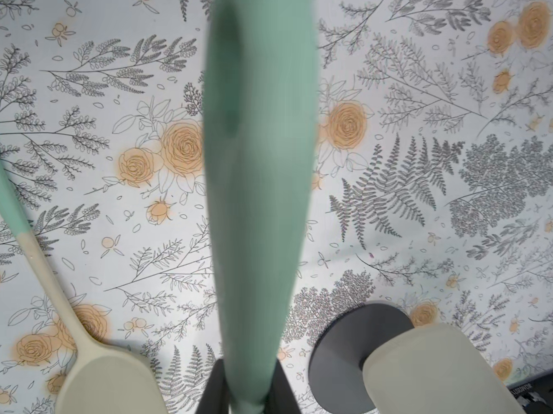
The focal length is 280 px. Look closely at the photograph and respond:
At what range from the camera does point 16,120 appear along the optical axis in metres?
0.182

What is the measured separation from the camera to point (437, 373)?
228 mm

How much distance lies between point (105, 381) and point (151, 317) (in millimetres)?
65

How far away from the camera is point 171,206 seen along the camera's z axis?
0.231 metres

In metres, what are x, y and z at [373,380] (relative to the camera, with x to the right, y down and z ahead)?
(0.074, 0.127, 0.228)

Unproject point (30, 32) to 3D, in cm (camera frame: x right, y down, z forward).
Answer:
(-16.8, -11.2, 17.4)

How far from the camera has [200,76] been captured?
21.7cm

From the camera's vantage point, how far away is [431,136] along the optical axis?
0.304 meters

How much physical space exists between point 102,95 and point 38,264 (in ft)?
0.425

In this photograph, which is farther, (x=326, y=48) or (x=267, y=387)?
(x=326, y=48)

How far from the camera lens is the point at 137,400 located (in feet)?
0.766

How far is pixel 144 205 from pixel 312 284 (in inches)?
7.13

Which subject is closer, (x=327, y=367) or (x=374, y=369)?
(x=374, y=369)

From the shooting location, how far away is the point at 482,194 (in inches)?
13.54

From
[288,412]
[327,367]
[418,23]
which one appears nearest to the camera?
[288,412]

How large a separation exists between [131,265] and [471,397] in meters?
0.277

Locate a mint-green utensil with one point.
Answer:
(253, 158)

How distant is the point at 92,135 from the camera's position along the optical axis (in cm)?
20.0
